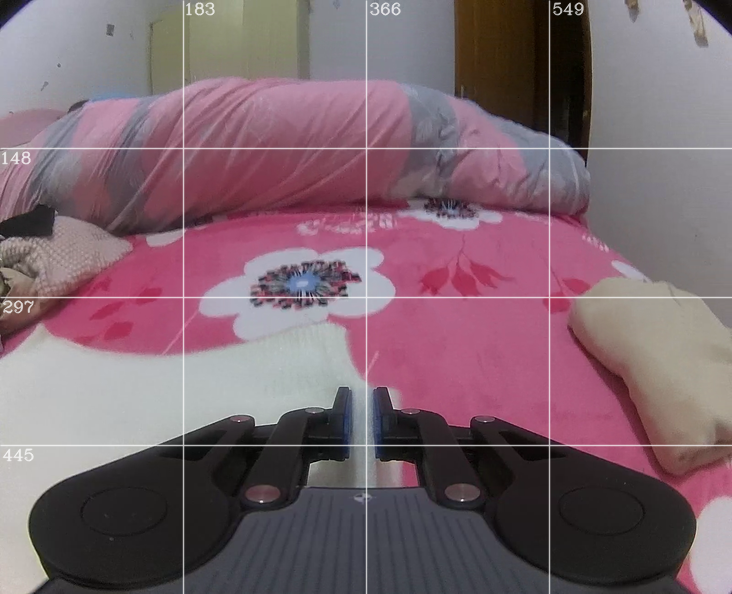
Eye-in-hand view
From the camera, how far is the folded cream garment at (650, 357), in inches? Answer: Roughly 8.3 inches
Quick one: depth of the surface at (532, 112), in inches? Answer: Roughly 77.0 inches
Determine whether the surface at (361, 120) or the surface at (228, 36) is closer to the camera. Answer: The surface at (361, 120)
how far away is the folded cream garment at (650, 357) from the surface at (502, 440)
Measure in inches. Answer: Roughly 9.7 inches
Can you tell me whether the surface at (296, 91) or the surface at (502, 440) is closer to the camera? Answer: The surface at (502, 440)
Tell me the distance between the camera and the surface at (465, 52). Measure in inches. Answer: Roughly 62.9 inches
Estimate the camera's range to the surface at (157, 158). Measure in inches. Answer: Roughly 21.9 inches
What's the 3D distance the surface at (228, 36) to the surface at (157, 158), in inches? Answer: Roughly 67.0 inches
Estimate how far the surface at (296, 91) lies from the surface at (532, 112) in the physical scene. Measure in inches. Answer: Roughly 86.5 inches
